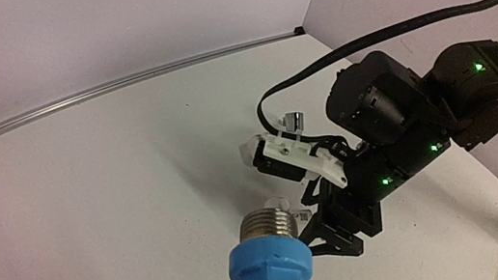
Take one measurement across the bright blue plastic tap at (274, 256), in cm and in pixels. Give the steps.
Actual size ≈ 2.5 cm
Edges: (232, 249), (312, 263)
Size in the image = √((312 − 232)² + (263 − 249)²) = 81 px
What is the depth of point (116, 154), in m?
0.447
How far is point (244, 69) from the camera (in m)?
0.679
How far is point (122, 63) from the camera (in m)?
0.574
